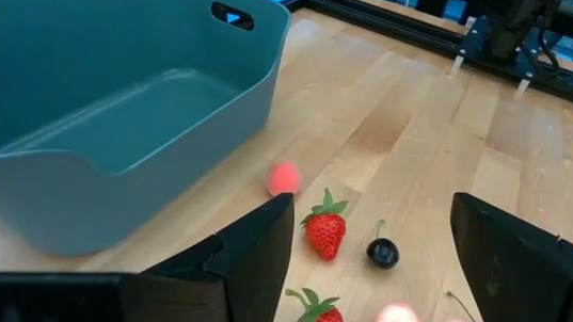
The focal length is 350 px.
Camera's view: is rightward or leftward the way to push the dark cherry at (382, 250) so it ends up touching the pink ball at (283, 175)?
Leftward
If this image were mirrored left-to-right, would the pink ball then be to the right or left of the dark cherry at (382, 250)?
Right
